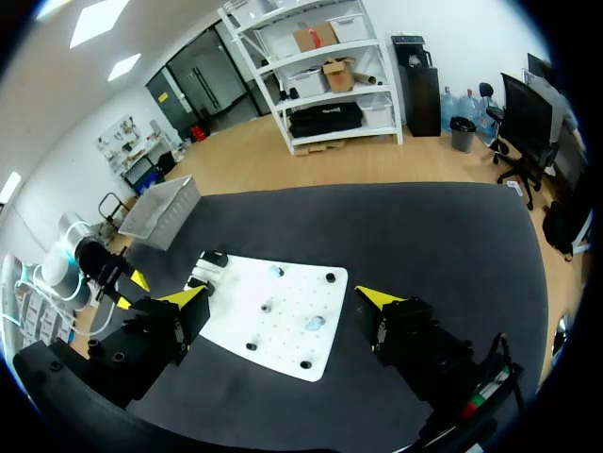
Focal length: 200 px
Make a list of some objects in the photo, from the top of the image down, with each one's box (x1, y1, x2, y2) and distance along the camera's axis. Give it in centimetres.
- cardboard box: [322, 58, 354, 92]; 121.6 cm
- black cabinet: [399, 65, 441, 137]; 113.4 cm
- white plastic storage box: [288, 67, 329, 97]; 138.0 cm
- white metal shelf: [276, 83, 391, 110]; 132.5 cm
- white plastic storage box: [357, 95, 394, 128]; 146.1 cm
- black bag: [289, 102, 362, 138]; 177.1 cm
- white metal shelf: [291, 125, 397, 146]; 164.6 cm
- white plastic storage box: [119, 176, 201, 250]; 64.4 cm
- white perforated board: [191, 256, 348, 382]; 25.3 cm

